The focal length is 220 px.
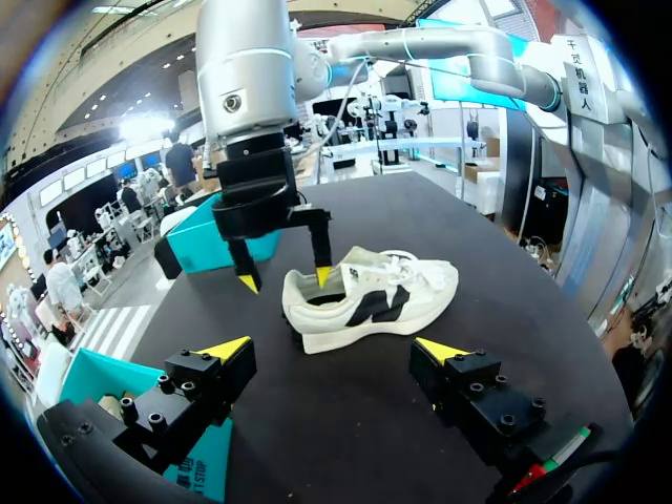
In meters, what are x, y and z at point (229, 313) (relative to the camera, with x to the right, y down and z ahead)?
(-0.218, 0.117, 0.417)

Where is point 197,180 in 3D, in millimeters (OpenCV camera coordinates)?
(-1414, -803, 1898)

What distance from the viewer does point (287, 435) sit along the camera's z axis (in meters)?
0.209

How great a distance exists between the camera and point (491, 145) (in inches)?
82.86

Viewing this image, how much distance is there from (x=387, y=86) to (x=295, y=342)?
6.218 m

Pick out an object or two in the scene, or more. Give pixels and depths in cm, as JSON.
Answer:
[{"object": "shoe", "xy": [368, 305], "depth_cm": 28.9}]

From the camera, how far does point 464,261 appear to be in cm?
42.6

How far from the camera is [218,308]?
1.424ft

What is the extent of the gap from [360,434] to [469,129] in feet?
12.265

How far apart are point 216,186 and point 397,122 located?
262.7cm

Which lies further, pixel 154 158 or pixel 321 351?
pixel 154 158

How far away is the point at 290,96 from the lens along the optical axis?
6.22 inches

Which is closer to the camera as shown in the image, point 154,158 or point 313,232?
point 313,232

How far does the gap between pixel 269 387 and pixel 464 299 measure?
0.354 metres

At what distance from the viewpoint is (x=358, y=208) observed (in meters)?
0.748

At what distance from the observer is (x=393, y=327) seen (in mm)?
307

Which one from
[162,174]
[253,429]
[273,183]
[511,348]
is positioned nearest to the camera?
[273,183]

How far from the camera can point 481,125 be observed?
2.468 meters
